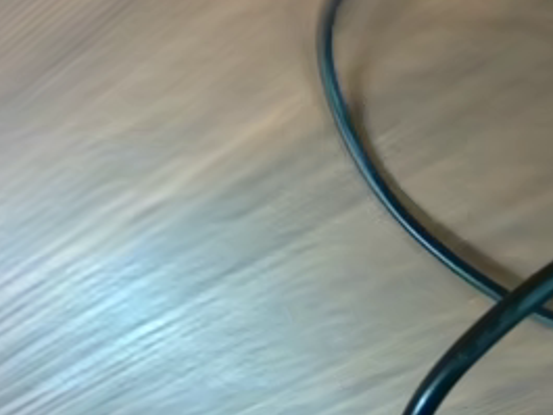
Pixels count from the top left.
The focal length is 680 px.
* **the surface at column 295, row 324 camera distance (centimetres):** 16.3
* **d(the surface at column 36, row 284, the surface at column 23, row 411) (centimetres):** 3.6
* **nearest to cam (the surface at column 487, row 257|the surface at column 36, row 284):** surface at column 487, row 257
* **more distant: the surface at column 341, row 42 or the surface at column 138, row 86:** surface at column 138, row 86
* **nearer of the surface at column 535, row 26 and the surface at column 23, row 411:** surface at column 535, row 26
